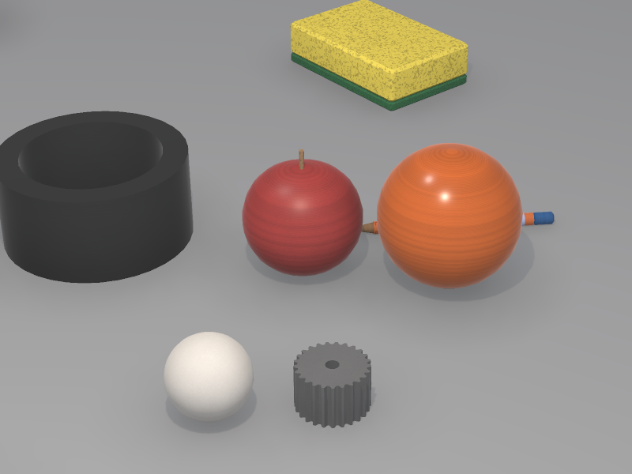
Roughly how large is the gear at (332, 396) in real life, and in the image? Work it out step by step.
Physical size ≈ 3.8 cm
Opposite edges: (332, 344), (332, 427)
Size in the image = 427 − 344 = 83 px
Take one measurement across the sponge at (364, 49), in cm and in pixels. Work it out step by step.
Physical size ≈ 11.5 cm
Opposite edges: (298, 20), (452, 87)
Size in the image = √((452 − 298)² + (87 − 20)²) = 168 px
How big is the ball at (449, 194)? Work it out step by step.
Physical size ≈ 7.2 cm
Opposite edges: (449, 143), (449, 288)
Size in the image = 288 − 143 = 145 px
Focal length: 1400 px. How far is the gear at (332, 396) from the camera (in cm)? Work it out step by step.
Depth = focal length × physical size ÷ size in the image = 1400 × 3.8 ÷ 83 = 64.1 cm
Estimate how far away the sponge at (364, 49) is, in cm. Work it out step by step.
Depth = focal length × physical size ÷ size in the image = 1400 × 11.5 ÷ 168 = 95.8 cm
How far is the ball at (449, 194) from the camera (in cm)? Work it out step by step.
Depth = focal length × physical size ÷ size in the image = 1400 × 7.2 ÷ 145 = 69.5 cm
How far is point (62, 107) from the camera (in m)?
0.899
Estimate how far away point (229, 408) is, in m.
0.608
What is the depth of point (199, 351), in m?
0.605
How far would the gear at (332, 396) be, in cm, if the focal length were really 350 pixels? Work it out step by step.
Depth = focal length × physical size ÷ size in the image = 350 × 3.8 ÷ 83 = 16.0 cm
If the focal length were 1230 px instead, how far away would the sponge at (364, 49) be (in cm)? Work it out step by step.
Depth = focal length × physical size ÷ size in the image = 1230 × 11.5 ÷ 168 = 84.2 cm
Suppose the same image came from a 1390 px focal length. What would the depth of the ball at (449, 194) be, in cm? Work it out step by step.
Depth = focal length × physical size ÷ size in the image = 1390 × 7.2 ÷ 145 = 69.0 cm
